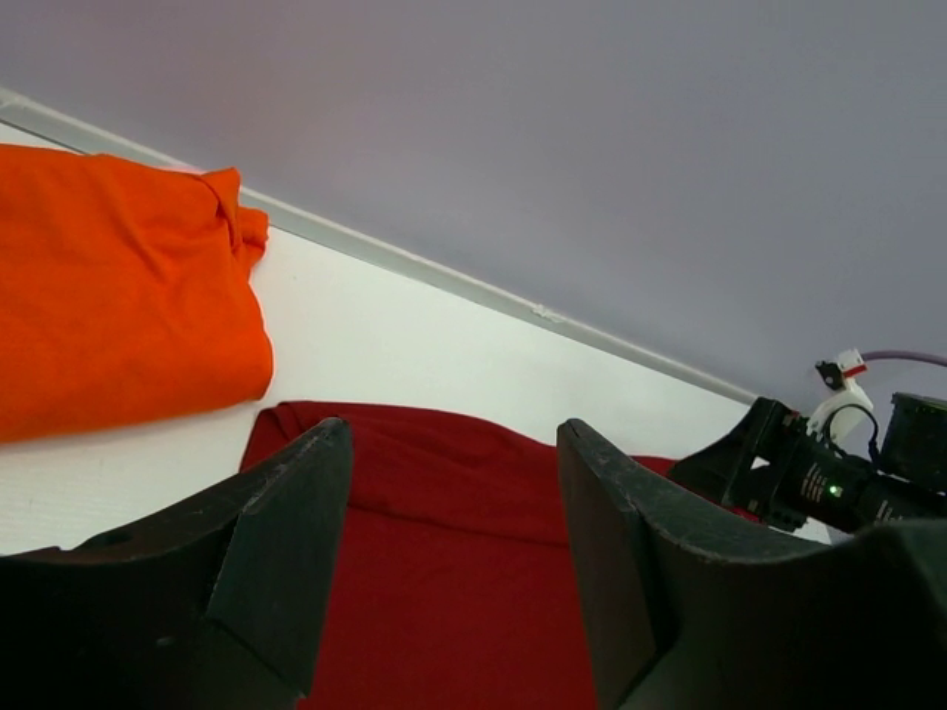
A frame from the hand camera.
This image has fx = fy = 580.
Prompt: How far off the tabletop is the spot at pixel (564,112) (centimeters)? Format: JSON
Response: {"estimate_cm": 22.4}

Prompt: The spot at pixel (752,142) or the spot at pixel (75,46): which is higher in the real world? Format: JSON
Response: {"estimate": "spot at pixel (752,142)"}

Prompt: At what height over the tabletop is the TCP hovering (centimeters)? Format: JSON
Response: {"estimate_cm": 30.4}

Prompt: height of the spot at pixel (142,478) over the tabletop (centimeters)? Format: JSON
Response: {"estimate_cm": 0.0}

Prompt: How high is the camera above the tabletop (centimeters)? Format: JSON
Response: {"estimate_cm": 41.9}

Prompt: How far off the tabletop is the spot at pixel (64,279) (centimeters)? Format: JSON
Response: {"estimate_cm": 6.0}

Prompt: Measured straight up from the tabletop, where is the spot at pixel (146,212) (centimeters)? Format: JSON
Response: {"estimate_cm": 7.8}

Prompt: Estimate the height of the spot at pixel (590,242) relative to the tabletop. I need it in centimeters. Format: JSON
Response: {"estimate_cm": 11.3}

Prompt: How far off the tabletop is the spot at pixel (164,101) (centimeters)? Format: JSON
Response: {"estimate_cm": 5.5}

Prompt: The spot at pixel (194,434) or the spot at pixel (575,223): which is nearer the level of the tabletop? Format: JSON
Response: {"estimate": "spot at pixel (194,434)"}

